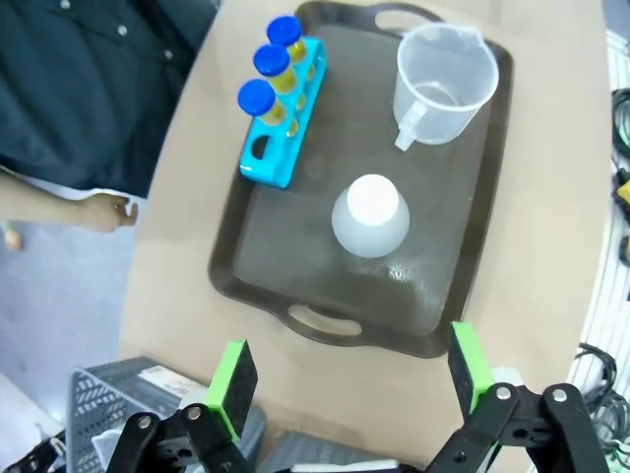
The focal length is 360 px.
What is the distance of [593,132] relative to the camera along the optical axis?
0.365 metres

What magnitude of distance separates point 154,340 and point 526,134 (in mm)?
553

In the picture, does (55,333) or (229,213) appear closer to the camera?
(229,213)

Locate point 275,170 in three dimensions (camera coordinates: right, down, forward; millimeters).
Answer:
(-43, -73, 363)

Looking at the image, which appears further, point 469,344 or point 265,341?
point 265,341

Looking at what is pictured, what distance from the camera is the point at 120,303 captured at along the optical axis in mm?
1457

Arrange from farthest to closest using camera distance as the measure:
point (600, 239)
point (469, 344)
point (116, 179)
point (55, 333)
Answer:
point (55, 333) → point (116, 179) → point (600, 239) → point (469, 344)

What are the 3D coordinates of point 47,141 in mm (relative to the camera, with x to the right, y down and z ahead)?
(-359, -134, 368)

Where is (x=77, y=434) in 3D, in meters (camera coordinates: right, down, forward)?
(-0.295, 0.237, 0.324)

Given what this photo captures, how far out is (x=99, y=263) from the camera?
1.485 metres

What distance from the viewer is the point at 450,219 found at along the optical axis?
38.5cm

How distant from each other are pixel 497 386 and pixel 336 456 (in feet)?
1.098

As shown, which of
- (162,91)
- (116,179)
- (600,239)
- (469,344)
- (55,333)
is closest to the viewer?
(469,344)

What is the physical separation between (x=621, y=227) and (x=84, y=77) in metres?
0.874

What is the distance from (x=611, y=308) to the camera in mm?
467

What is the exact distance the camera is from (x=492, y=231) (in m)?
0.383

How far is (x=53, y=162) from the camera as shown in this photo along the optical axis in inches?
15.92

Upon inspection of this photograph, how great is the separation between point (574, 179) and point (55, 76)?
0.666m

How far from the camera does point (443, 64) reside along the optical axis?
34.6 cm

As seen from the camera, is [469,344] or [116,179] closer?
[469,344]

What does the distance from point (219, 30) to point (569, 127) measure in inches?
19.88

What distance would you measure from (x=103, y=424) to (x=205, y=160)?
1.252ft

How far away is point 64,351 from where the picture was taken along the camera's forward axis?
1511 millimetres
